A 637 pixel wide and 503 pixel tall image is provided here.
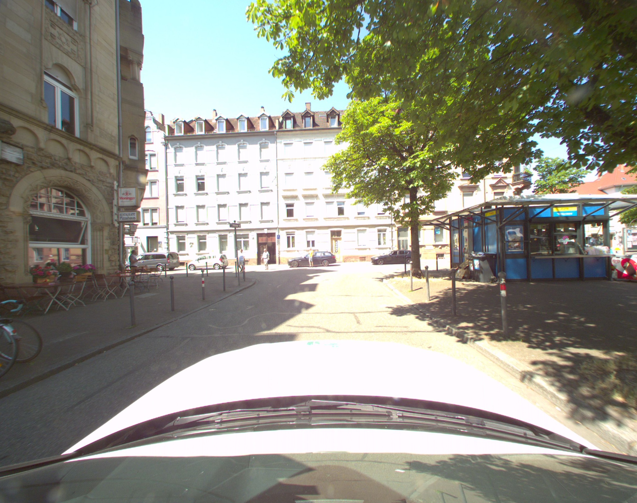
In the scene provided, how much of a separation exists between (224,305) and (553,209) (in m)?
11.7

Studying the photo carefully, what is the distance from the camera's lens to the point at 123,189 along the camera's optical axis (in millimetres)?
9174

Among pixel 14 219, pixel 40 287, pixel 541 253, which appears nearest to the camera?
pixel 40 287

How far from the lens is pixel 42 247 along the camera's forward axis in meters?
7.21

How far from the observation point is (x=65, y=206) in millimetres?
7876

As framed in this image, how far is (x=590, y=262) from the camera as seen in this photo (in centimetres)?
841

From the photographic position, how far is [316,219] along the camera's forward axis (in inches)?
1102

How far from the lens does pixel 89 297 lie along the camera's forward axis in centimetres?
821

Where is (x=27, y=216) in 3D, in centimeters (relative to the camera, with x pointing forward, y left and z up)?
(661, 819, 91)

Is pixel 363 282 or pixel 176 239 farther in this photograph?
pixel 176 239

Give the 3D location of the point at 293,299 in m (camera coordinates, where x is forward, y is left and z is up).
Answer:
(7.72, 0.96, -1.57)

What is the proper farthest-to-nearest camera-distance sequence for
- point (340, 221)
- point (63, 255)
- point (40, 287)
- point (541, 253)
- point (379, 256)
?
point (340, 221), point (379, 256), point (63, 255), point (541, 253), point (40, 287)

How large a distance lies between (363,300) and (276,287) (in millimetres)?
4405

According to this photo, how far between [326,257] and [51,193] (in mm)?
18155

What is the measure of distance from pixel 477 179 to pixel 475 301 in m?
3.15

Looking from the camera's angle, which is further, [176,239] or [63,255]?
[176,239]

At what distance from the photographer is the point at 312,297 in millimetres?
7911

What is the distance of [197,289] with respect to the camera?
32.8 feet

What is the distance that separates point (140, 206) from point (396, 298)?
32.9 ft

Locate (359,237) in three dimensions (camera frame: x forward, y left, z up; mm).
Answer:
(28008, -4280, 1439)

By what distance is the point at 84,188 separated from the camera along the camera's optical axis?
8.22 m

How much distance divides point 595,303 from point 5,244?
14400 millimetres

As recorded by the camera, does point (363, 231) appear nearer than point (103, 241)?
No
